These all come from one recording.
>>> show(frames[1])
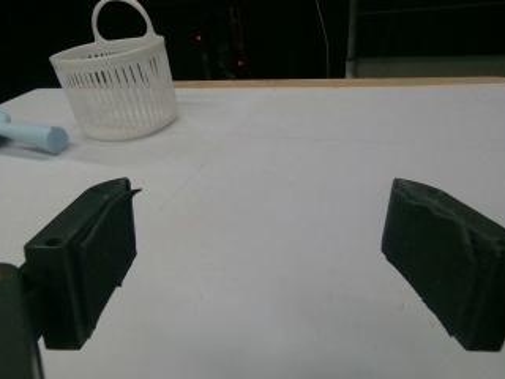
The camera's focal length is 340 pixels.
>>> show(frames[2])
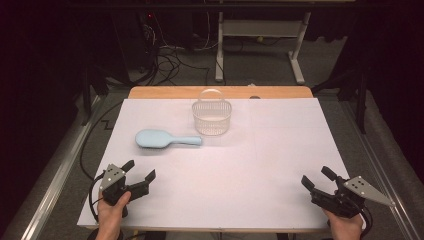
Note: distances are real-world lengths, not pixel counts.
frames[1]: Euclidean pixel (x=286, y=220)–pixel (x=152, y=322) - 10.9cm.
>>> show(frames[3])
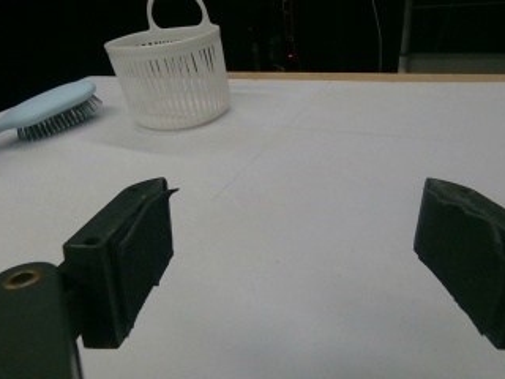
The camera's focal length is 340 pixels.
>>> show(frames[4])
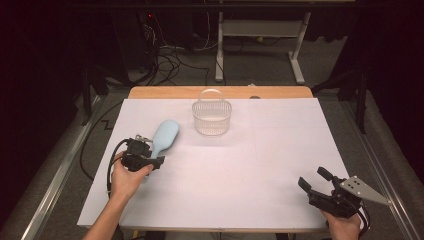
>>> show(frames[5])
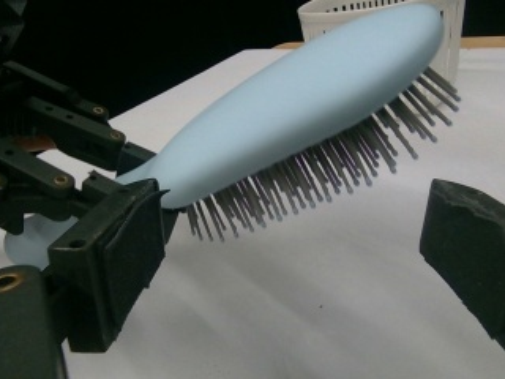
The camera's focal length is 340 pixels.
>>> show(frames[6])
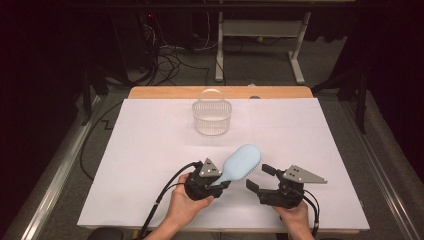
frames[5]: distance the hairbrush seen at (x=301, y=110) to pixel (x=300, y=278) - 11.6cm.
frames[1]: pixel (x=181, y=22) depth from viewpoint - 180.5cm.
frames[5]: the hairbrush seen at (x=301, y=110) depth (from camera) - 9.5cm.
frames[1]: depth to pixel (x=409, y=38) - 149.0cm.
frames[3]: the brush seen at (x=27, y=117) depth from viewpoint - 42.9cm.
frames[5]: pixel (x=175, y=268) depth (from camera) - 22.0cm.
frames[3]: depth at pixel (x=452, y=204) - 8.3cm.
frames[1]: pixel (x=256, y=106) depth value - 42.6cm.
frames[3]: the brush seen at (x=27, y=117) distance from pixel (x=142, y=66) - 18.6cm.
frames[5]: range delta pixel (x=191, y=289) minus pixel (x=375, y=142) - 9.0cm.
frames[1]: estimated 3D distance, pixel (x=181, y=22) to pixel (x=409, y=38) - 111.5cm.
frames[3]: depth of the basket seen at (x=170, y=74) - 35.4cm.
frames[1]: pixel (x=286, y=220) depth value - 23.9cm.
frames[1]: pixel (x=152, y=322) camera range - 17.9cm.
